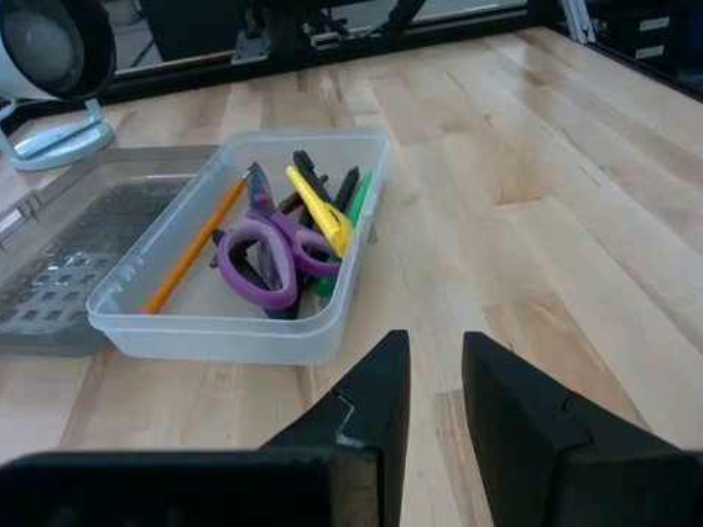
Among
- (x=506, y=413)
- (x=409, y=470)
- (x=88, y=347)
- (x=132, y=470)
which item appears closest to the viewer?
(x=132, y=470)

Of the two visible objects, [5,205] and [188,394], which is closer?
[188,394]

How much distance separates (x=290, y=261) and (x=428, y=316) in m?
0.085

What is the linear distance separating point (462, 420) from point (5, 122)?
70.8cm

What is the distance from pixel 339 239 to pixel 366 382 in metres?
0.220

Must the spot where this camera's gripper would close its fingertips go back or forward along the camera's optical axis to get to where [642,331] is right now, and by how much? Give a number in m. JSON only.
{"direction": "forward", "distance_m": 0.119}

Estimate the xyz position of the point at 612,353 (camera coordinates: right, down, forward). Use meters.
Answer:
(0.129, 0.044, 0.222)

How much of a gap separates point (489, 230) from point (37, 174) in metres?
0.490

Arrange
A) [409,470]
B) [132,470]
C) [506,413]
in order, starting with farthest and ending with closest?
[409,470] > [506,413] > [132,470]

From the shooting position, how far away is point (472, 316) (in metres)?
0.254

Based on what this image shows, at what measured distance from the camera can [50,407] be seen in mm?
258

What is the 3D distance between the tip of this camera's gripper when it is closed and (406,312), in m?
0.155

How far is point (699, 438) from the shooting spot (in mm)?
186

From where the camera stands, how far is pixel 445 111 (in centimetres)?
45.7

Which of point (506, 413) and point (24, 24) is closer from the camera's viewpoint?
point (506, 413)

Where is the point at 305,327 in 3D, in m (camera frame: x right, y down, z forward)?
(-0.023, 0.032, 0.244)

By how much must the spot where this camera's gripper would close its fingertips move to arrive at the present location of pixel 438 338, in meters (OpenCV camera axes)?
(0.027, 0.020, 0.139)

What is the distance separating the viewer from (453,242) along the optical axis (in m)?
0.299

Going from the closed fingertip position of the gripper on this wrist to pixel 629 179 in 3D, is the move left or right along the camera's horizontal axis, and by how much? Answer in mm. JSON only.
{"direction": "right", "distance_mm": 177}

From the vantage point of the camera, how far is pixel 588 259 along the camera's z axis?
0.879ft

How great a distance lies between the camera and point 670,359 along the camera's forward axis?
8.40 inches

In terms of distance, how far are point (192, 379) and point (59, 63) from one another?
450 millimetres

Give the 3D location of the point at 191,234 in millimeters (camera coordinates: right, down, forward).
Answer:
(-114, -20, 351)

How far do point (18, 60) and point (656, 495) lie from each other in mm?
622

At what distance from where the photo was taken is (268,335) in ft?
0.804

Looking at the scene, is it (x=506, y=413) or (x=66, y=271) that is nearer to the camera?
(x=506, y=413)

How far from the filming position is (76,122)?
0.654 m
